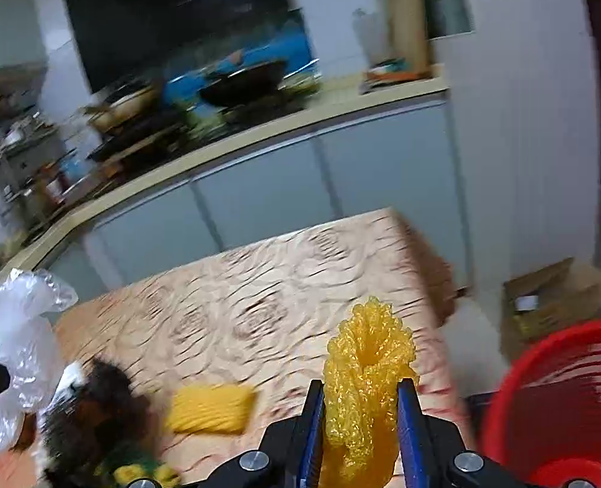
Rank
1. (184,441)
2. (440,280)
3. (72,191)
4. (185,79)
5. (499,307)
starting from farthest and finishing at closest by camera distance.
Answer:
(185,79) → (72,191) → (499,307) → (440,280) → (184,441)

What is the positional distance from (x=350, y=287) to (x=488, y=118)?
63.5 cm

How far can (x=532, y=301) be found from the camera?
0.876 metres

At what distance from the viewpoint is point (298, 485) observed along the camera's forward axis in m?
0.065

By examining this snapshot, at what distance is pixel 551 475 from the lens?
0.781 feet

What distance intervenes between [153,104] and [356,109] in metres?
0.704

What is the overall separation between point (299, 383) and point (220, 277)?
24.9 centimetres

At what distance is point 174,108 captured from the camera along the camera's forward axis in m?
1.397

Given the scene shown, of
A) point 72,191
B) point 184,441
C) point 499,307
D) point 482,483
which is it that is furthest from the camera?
point 72,191

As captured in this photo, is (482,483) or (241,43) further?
(241,43)

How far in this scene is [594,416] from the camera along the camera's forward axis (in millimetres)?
238

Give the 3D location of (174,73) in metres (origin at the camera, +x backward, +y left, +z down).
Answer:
(-1.378, 0.540, -0.718)

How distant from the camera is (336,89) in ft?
4.241

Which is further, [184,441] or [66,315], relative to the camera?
[66,315]

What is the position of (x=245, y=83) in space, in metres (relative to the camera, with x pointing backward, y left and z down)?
(-1.069, 0.182, -0.496)

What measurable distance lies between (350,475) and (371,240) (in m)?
0.362

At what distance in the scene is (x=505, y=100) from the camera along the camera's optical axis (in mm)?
681

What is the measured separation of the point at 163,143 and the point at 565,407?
1.274 meters

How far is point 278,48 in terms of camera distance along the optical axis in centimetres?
136.4

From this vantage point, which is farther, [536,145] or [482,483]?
[536,145]

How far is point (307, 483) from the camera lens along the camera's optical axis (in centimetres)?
6.8

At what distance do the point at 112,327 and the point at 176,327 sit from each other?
0.496 ft

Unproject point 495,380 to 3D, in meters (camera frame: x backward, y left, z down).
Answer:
(-0.918, -0.561, 0.387)
